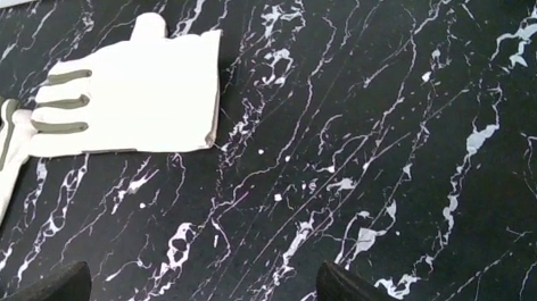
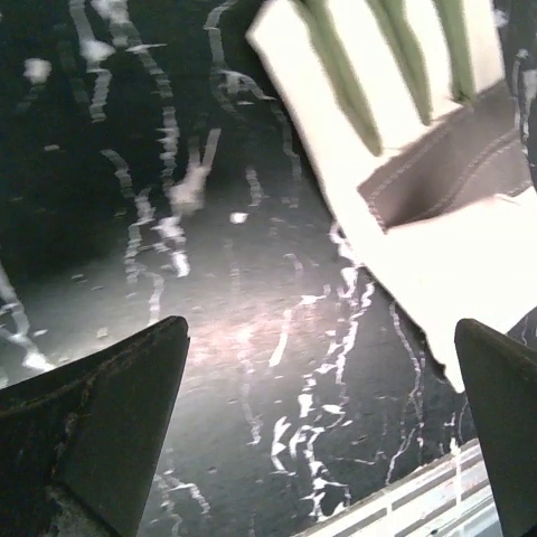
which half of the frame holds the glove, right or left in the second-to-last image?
left
